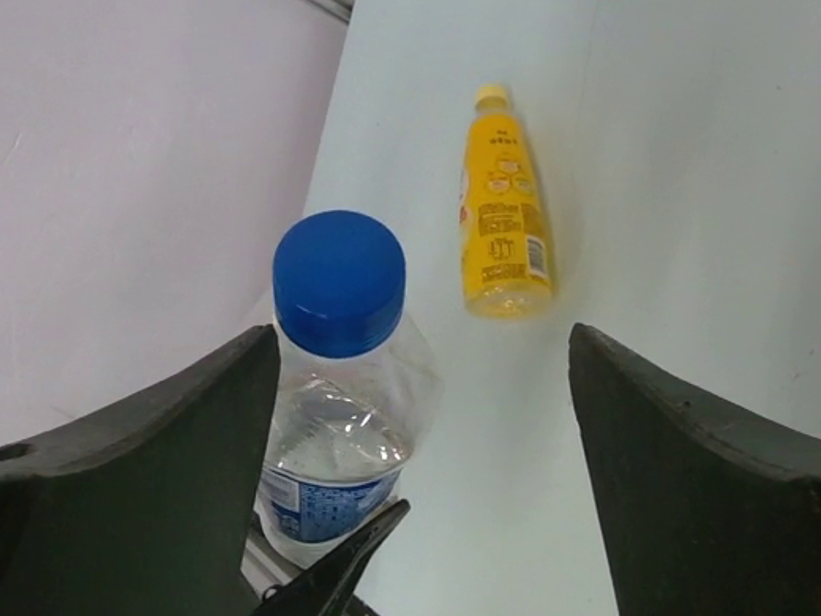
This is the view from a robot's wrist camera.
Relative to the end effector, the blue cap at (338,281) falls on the left.
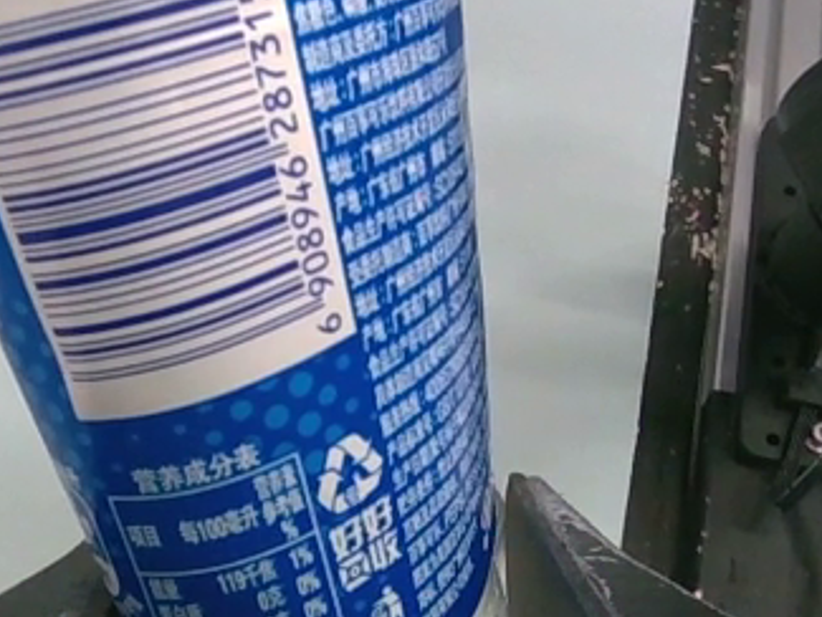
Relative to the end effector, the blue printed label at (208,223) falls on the left.
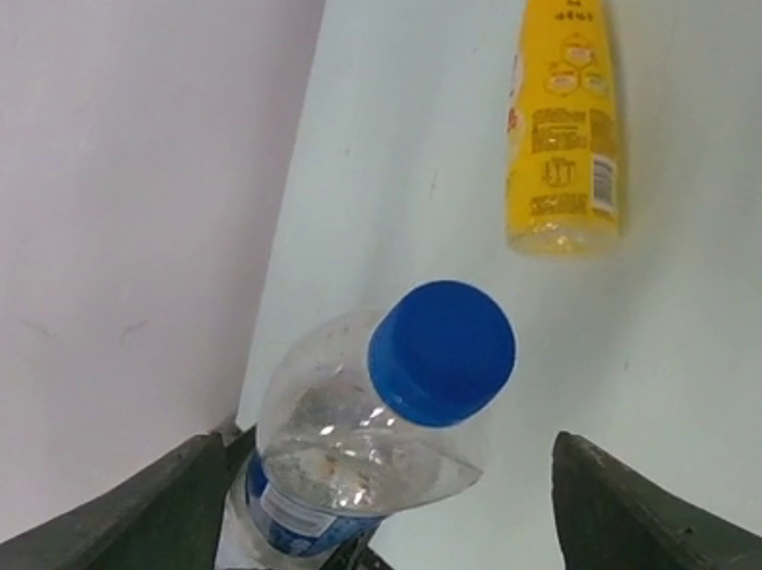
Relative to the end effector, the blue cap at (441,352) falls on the right.
